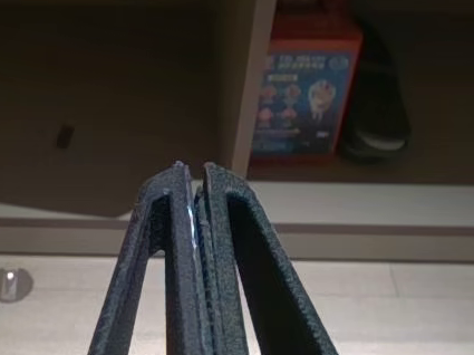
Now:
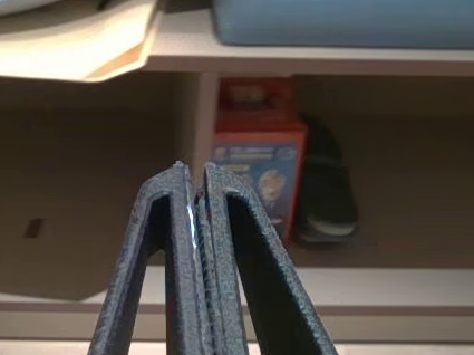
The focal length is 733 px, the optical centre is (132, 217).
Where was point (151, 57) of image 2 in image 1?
out of view
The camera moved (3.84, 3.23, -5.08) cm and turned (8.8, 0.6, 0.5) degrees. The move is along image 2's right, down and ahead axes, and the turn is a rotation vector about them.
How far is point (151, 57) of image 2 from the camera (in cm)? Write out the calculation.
Same point in image 1: out of view, so can't triangulate
Depth ≈ 73.5 cm
